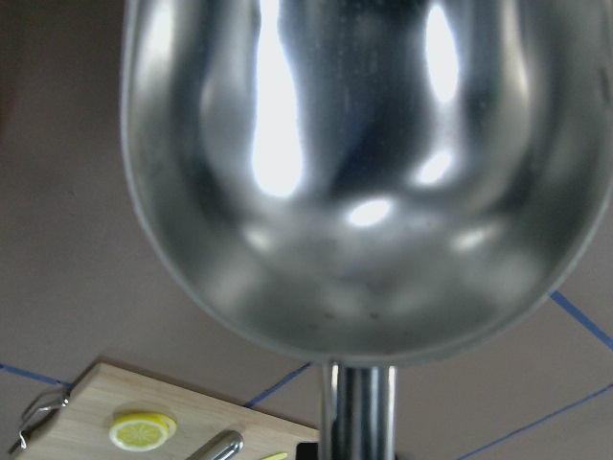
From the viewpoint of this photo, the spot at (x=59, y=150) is 11.2 inches away.
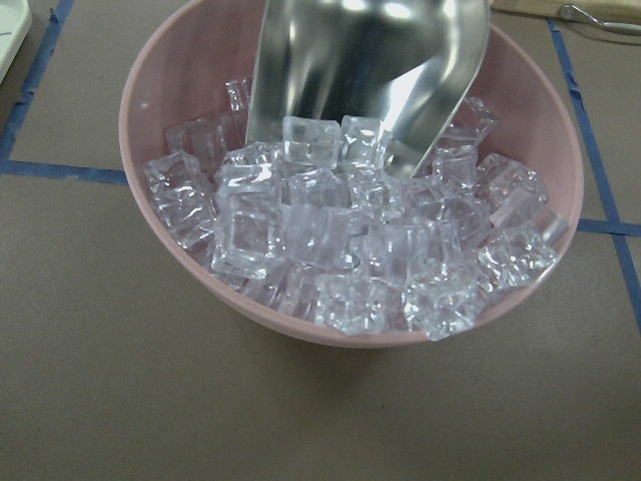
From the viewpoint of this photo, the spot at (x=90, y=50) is 12.9 inches away.
